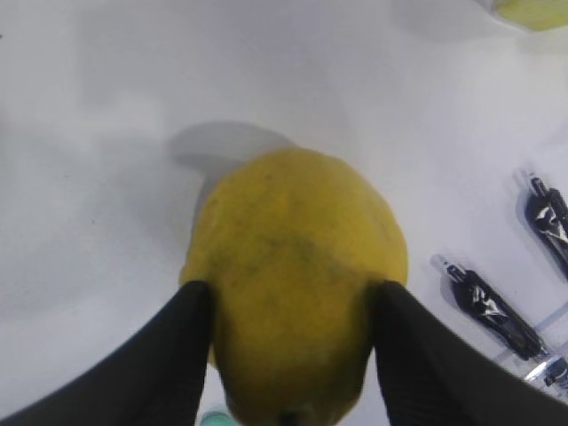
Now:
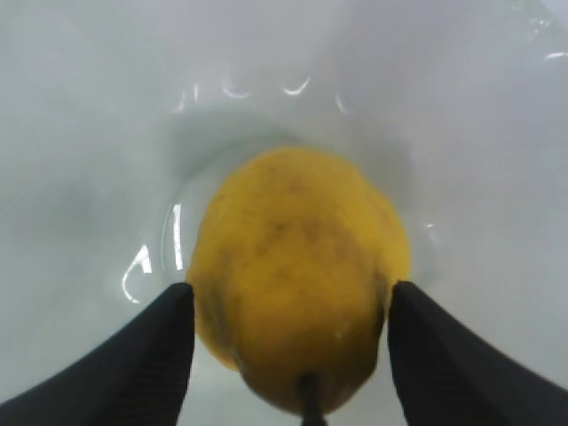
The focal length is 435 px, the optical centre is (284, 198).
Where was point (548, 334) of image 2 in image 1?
[24, 58]
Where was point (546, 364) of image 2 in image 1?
[40, 99]
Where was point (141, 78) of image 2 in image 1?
out of view
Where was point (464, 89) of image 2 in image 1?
out of view
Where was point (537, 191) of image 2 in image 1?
out of view
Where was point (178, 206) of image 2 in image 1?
out of view
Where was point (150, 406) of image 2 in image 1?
on the gripper
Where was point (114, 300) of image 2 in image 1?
out of view
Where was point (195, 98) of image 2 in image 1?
out of view
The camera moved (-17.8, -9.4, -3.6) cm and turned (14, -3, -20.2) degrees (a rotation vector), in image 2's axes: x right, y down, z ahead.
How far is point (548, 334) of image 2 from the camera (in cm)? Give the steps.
Same point in image 1: (24, 58)
Lens distortion: small
Corrected for the turn = (24, 58) rotated by (-14, 3, 20.2) degrees = (110, 100)
Shift in x = 110 − 548 = -438 px
Pixels from centre = 110 − 284 = -174 px
Depth = (focal length × move right − pixels from centre × move ahead) / shift = (435 × (-17.8) − (-174) × (-3.6)) / (-438) = (-7743 − 626.4) / (-438) = -8369.4 / (-438) = 19.1 cm
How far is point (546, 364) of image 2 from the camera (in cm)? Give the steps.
Same point in image 1: (40, 99)
Lens distortion: small
Corrected for the turn = (40, 99) rotated by (-14, 3, 20.2) degrees = (106, 138)
Shift in x = 106 − 546 = -440 px
Pixels from centre = 106 − 284 = -178 px
Depth = (focal length × move right − pixels from centre × move ahead) / shift = (435 × (-17.8) − (-178) × (-3.6)) / (-440) = (-7743 − 640.8) / (-440) = -8383.8 / (-440) = 19.1 cm
